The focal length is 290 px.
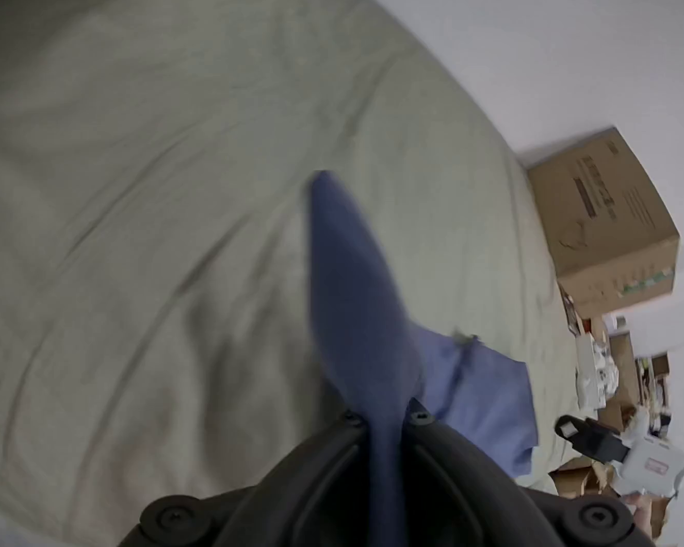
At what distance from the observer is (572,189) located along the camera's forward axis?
2.904 feet

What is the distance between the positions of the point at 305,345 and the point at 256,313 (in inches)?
1.70

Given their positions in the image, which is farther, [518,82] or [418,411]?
[518,82]

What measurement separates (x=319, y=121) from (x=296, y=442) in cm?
30.9

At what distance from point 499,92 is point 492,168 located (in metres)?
0.458

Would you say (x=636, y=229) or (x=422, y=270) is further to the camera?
(x=636, y=229)

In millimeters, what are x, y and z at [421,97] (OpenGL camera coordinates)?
(155, 377, -535)

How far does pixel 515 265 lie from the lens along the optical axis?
55.1 cm

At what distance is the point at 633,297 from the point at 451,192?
1113 mm

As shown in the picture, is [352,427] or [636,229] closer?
[352,427]

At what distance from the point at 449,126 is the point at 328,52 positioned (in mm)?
340

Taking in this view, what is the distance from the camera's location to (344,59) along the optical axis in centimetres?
38.8

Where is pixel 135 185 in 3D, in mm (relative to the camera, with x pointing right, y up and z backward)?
(-144, 59, -167)

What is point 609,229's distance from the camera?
2.336ft

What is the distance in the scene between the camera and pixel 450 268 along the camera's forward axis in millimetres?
370

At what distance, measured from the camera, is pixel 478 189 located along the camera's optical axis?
1.798ft

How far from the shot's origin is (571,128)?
34.32 inches

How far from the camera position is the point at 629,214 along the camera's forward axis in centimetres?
65.6

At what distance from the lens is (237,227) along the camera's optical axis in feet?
0.682

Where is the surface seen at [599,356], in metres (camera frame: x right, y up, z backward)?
(0.903, -0.298, -0.738)

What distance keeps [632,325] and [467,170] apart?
9.123ft

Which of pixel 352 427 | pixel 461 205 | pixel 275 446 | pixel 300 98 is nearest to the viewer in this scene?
pixel 352 427

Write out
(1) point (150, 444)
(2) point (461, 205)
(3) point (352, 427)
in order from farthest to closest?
1. (2) point (461, 205)
2. (1) point (150, 444)
3. (3) point (352, 427)
